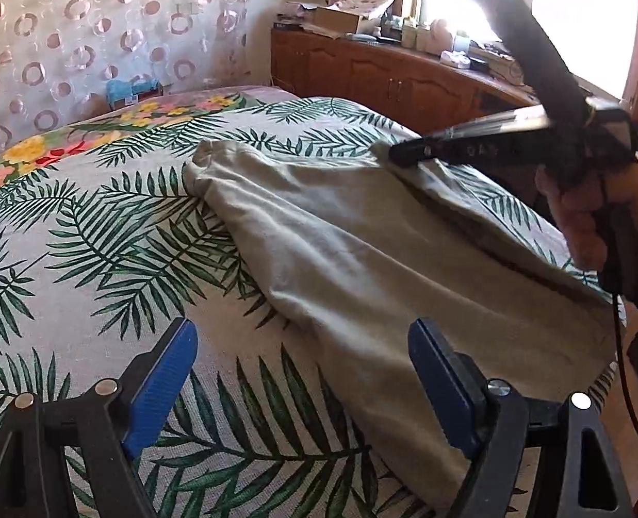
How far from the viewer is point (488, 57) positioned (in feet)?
3.850

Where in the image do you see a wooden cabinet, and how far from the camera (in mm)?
[391,76], 1305 mm

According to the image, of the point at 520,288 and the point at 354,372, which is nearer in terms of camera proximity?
the point at 354,372

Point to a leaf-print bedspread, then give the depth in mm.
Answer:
(102, 256), 175 mm

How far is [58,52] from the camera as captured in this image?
1.013m

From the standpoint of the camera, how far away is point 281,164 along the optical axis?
0.801ft

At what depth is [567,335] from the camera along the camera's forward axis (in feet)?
0.503

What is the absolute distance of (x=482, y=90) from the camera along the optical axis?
100.8 cm

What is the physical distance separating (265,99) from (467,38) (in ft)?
3.592

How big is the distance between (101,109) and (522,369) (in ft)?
6.920

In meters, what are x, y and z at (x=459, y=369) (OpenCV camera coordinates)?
(0.040, 0.032, 0.081)

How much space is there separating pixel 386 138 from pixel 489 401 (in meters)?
0.317

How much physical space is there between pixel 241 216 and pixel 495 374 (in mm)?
168

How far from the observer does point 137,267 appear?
17.2 cm

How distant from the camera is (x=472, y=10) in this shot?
1207 mm

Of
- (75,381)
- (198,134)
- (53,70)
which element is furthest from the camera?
(53,70)

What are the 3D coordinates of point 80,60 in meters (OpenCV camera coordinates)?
(-1.328, -1.103, 1.143)

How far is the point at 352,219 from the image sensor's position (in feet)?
0.694

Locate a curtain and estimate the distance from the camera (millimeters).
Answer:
(77,14), 947 millimeters

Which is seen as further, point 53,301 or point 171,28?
point 171,28
